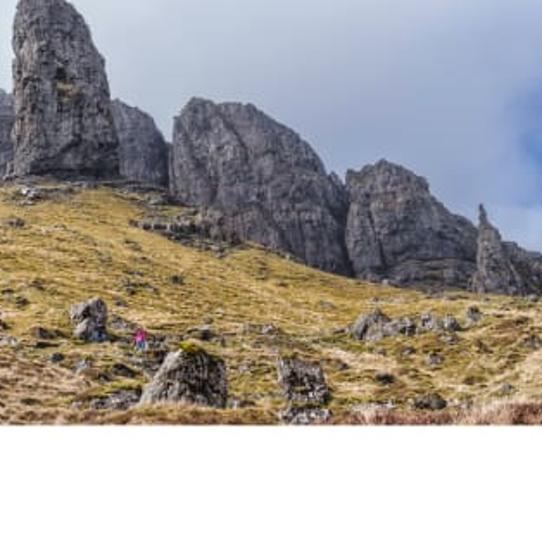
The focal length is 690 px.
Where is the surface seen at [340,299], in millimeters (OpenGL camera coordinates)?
(5490, -2197, -54713)

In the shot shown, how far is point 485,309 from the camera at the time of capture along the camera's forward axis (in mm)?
40405

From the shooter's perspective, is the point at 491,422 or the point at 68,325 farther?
the point at 68,325

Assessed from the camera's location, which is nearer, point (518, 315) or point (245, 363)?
point (245, 363)

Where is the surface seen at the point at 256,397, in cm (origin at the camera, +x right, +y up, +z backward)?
(-38, -333, -1888)

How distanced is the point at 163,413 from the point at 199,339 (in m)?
9.54

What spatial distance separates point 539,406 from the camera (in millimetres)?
16771

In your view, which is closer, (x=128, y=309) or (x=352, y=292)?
(x=128, y=309)

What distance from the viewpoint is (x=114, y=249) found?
4621 cm

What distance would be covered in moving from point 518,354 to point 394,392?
16.5 ft

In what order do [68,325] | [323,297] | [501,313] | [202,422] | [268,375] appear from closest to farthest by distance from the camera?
[202,422]
[268,375]
[68,325]
[501,313]
[323,297]

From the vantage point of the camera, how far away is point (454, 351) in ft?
81.8

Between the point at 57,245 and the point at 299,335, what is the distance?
1997cm

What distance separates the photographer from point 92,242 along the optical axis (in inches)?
1912

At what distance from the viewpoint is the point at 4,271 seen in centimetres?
3229

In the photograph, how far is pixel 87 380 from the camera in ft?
62.6

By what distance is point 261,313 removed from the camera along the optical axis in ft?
117

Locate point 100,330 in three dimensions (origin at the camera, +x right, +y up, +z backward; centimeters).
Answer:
(-594, -205, -2469)

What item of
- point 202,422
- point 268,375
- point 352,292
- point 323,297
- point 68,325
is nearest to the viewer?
point 202,422

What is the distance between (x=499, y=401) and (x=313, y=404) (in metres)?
4.68

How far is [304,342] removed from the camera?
27477mm

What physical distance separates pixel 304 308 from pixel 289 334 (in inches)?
432

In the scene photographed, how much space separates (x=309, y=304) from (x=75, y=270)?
15302 millimetres
